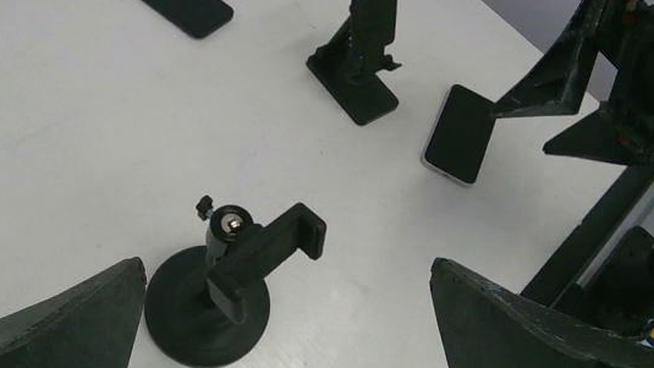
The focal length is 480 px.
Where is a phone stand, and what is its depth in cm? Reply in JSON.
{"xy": [360, 54], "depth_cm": 53.3}
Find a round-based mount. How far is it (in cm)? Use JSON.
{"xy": [223, 286], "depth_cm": 25.9}
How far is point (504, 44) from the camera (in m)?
0.711
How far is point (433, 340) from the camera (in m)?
0.475
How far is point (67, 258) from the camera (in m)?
0.429
